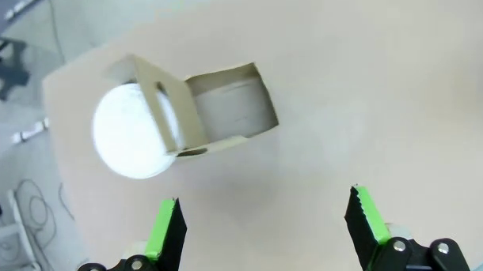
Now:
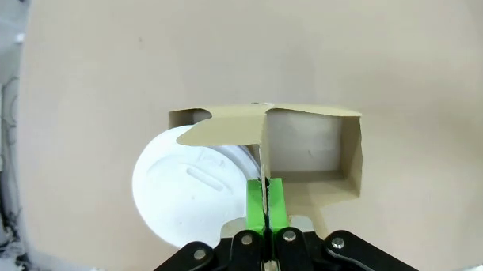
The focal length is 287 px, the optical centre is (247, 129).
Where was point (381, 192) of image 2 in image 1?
[482, 167]
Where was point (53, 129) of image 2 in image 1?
[137, 234]
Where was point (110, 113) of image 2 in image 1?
[209, 194]
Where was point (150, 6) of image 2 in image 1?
[212, 62]
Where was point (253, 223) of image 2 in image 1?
on the gripper
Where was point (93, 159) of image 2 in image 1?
[205, 250]
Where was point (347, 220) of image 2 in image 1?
[466, 202]
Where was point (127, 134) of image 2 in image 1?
[240, 210]
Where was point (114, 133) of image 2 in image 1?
[222, 214]
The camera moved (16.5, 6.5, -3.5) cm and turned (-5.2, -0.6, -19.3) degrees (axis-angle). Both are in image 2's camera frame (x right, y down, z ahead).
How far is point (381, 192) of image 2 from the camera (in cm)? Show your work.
In image 1: (482, 167)
Lens distortion: too large to triangulate
Depth by eye ≈ 42.9 cm
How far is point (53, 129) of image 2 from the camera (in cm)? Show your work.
In image 1: (137, 234)
Lens distortion: too large to triangulate
Depth by eye ≈ 47.7 cm
